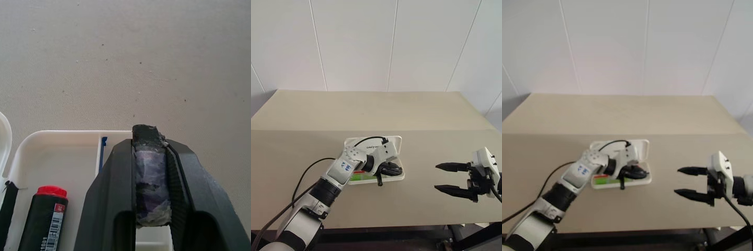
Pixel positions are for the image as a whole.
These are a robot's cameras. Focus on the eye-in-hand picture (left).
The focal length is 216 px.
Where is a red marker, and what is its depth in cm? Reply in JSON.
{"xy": [44, 219], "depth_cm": 13.5}
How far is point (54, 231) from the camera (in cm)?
13.5
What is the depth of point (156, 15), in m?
0.269
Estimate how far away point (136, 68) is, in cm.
22.2
